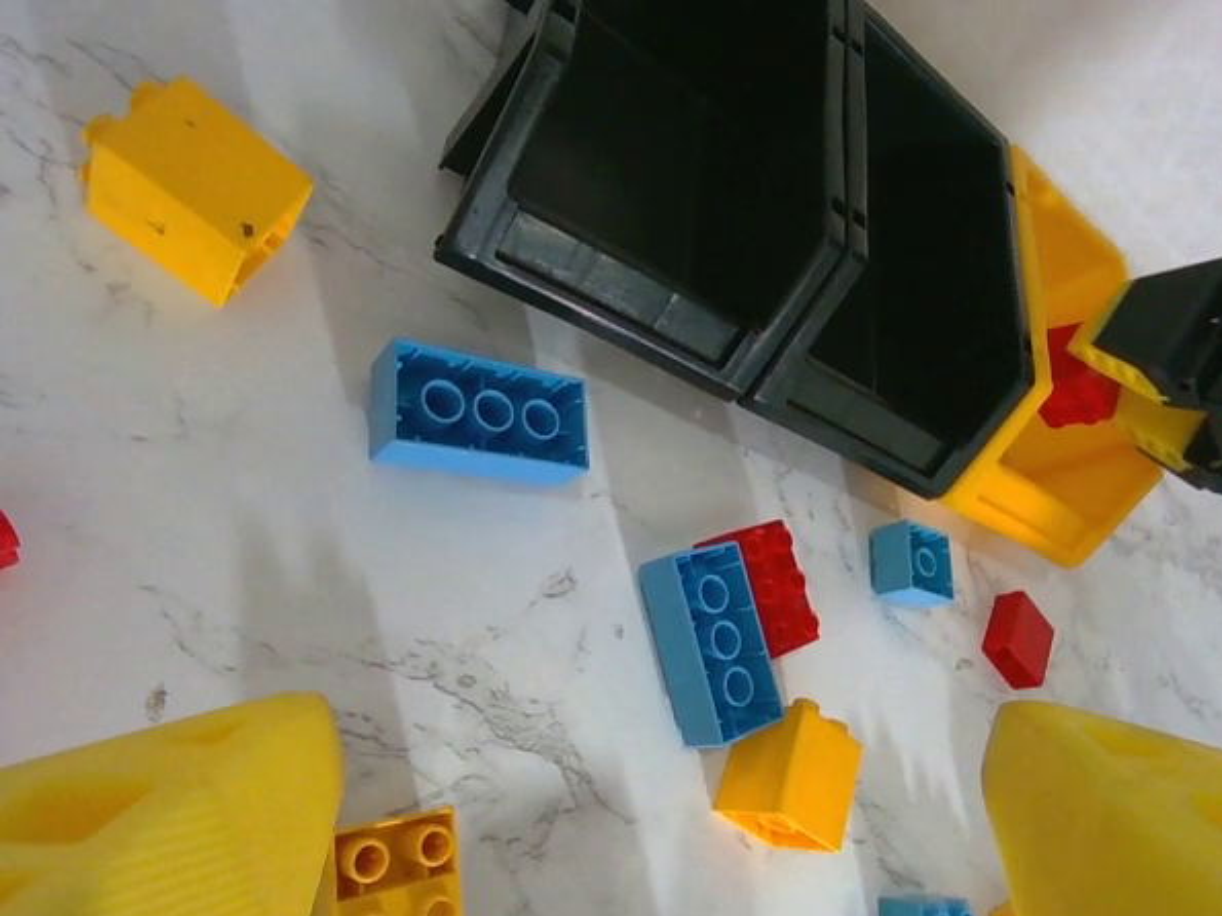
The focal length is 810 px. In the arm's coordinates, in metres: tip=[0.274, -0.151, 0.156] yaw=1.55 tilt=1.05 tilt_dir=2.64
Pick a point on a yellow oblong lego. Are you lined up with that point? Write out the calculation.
Yellow oblong lego: pixel (395, 896)
Spot straight below the gripper: (301, 764)
Error right in the picture ≈ 0.021 m
Error up in the picture ≈ -0.030 m
Picture right, in the arm's axes = (cos(yaw), sin(yaw)) = (cos(1.55), sin(1.55)) = (0.021, 1.000)
Picture up, in the arm's axes = (-sin(yaw), cos(yaw)) = (-1.000, 0.021)
Move = error right × picture right + error up × picture up = 0.021 × (0.021, 1.000) + (-0.030) × (-1.000, 0.021) = (0.030, 0.020) m
Target = tip + move = (0.274, -0.151) + (0.030, 0.020) = (0.304, -0.131) m
Length of the move = √(0.030² + 0.020²) = 0.036 m
Lined up (within 0.02 m)? 0.036 ≥ 0.02, so no
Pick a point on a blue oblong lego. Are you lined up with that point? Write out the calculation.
Blue oblong lego: pixel (711, 641)
Spot straight below the gripper: (301, 764)
Error right in the picture ≈ 0.118 m
Error up in the picture ≈ 0.042 m
Picture right, in the arm's axes = (cos(yaw), sin(yaw)) = (cos(1.55), sin(1.55)) = (0.021, 1.000)
Picture up, in the arm's axes = (-sin(yaw), cos(yaw)) = (-1.000, 0.021)
Move = error right × picture right + error up × picture up = 0.118 × (0.021, 1.000) + 0.042 × (-1.000, 0.021) = (-0.040, 0.119) m
Target = tip + move = (0.274, -0.151) + (-0.040, 0.119) = (0.234, -0.032) m
Length of the move = √((-0.040)² + 0.119²) = 0.126 m
Lined up (within 0.02 m)? 0.126 ≥ 0.02, so no
